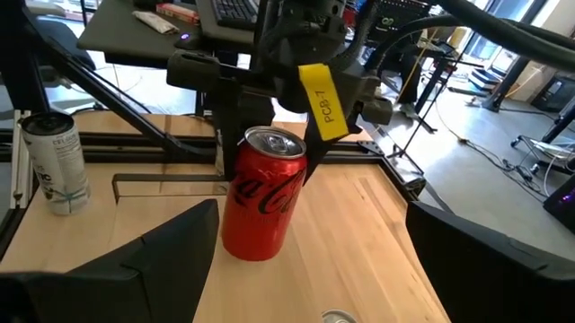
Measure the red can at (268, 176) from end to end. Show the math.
Real span ≈ 12.9 cm
Edges: (247, 259), (280, 129)
Apparent span = √((280 - 247)² + (259 - 129)²) = 134 px
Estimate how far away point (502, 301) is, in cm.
6.5
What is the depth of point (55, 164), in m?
0.389
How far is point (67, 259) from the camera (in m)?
0.399
